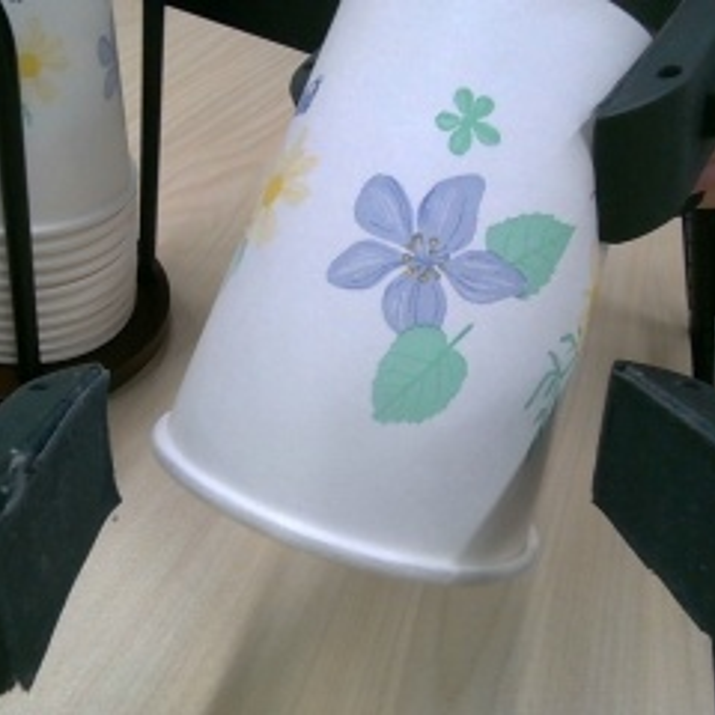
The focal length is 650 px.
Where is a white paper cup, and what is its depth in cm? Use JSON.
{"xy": [385, 353], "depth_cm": 8.6}
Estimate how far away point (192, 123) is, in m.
0.38
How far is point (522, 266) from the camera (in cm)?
8.6
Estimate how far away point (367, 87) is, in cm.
8.8
